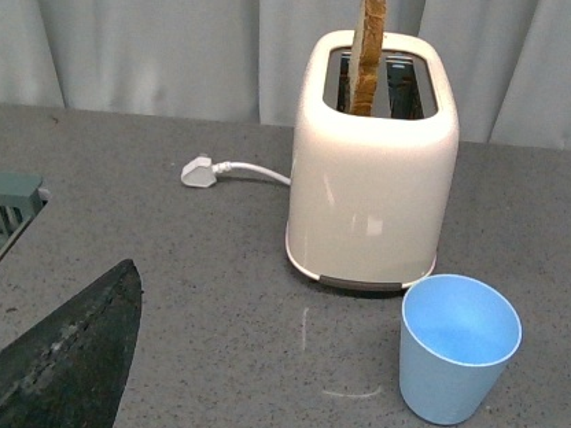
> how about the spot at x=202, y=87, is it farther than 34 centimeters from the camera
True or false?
True.
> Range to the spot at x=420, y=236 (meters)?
0.442 meters.
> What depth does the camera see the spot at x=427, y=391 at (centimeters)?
36.5 centimeters.
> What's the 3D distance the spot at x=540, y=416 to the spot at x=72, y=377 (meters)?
0.404 meters.
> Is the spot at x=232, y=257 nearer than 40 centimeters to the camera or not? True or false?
False.
